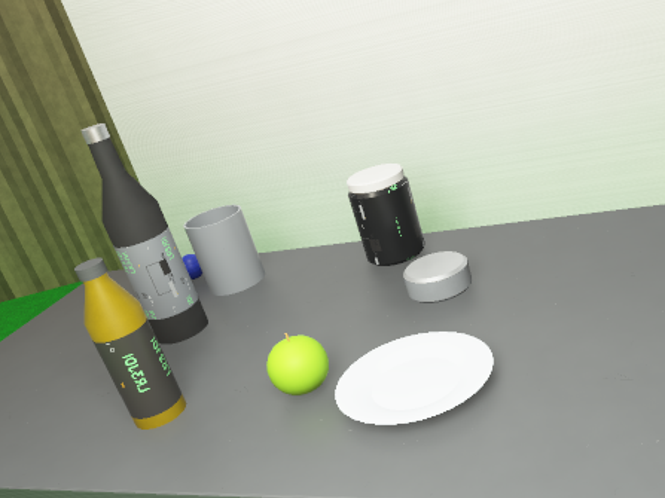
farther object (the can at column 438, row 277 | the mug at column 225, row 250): the mug
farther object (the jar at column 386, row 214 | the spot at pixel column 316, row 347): the jar at column 386, row 214
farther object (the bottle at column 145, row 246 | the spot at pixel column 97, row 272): the bottle at column 145, row 246
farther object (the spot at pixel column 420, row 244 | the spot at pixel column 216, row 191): the spot at pixel column 216, row 191
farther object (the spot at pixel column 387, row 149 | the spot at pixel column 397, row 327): the spot at pixel column 387, row 149
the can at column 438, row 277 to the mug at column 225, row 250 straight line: 14.6 inches
